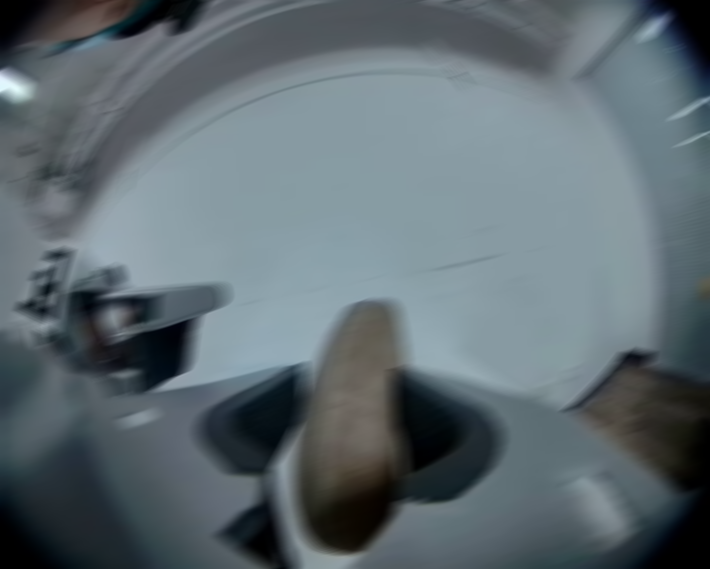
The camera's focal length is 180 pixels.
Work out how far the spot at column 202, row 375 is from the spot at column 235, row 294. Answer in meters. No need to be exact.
0.46 m
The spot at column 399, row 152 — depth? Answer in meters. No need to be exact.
0.61 m
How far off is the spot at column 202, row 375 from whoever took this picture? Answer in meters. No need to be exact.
0.63 m
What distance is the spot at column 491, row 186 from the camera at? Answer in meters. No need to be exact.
0.59 m
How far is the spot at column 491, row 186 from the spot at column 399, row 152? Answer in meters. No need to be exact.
0.41 m
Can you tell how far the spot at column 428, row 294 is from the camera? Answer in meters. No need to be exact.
0.60 m
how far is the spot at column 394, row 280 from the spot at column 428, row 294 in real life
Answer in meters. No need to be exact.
0.13 m
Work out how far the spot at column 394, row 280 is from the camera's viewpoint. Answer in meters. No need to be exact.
0.61 m
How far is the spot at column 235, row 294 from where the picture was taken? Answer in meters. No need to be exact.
0.63 m
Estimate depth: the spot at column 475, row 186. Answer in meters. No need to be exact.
0.59 m
